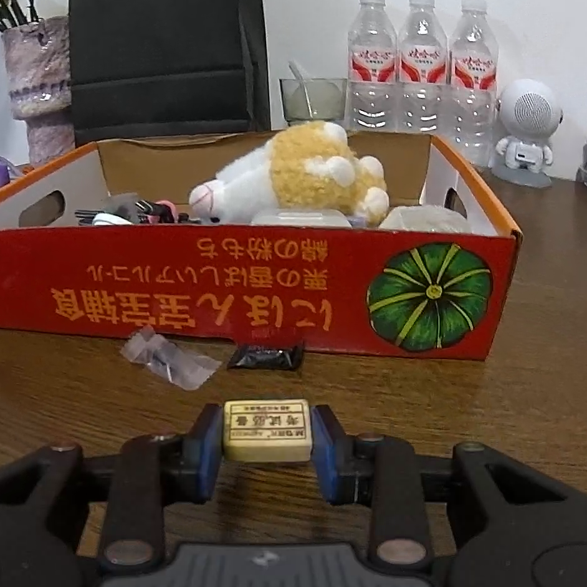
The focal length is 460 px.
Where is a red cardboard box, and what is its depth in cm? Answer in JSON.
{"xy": [371, 291], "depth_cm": 20.8}
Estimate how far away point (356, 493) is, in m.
0.093
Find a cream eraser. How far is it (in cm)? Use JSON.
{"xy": [260, 429], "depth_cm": 12.5}
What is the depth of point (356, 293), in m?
0.210
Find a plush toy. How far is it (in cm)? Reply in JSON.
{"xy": [308, 167], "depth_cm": 27.0}
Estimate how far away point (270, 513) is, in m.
0.158
